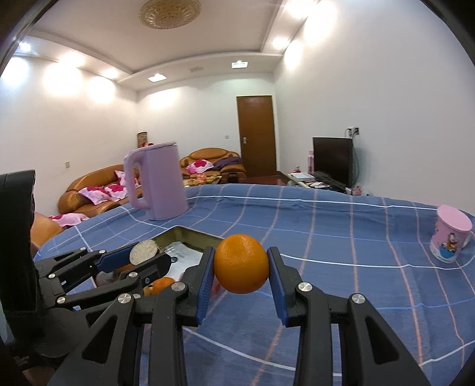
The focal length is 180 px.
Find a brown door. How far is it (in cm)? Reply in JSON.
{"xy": [257, 135], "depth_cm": 420.9}
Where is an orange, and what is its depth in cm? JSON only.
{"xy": [241, 263], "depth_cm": 9.9}
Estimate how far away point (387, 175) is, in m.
1.03
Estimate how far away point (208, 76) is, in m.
3.65
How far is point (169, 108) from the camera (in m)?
3.85
